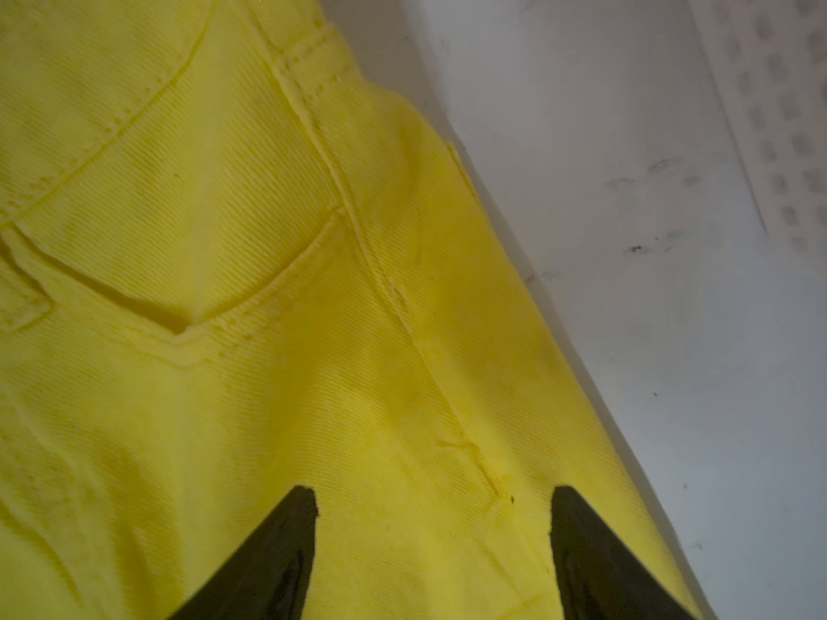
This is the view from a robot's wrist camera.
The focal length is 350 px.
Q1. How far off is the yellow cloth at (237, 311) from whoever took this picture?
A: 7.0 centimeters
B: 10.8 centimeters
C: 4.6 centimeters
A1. B: 10.8 centimeters

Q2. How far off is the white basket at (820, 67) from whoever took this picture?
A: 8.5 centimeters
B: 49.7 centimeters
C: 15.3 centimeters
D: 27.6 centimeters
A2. A: 8.5 centimeters

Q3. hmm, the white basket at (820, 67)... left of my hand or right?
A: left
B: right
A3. B: right

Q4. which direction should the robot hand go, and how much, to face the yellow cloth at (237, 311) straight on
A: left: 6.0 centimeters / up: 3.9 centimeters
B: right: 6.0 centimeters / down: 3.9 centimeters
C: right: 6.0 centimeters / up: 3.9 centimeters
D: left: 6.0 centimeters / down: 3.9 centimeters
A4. A: left: 6.0 centimeters / up: 3.9 centimeters

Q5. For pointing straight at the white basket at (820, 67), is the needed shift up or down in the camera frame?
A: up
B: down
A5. A: up

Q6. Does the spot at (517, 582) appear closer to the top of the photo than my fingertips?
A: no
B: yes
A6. A: no

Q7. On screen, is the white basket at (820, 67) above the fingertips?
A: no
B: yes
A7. B: yes

